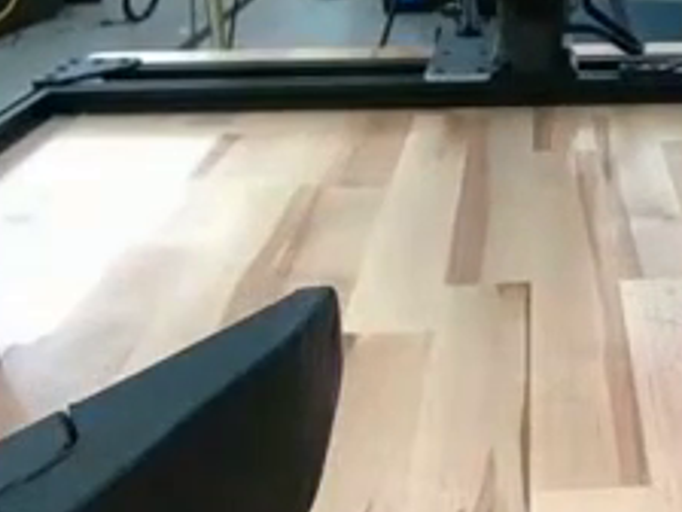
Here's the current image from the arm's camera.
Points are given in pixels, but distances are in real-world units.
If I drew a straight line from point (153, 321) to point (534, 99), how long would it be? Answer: Approximately 356 mm.
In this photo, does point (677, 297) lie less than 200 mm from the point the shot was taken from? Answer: no
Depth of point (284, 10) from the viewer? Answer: Maybe 3721 mm.
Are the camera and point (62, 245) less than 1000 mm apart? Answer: yes
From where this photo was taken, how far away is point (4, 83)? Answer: Looks like 3629 mm.
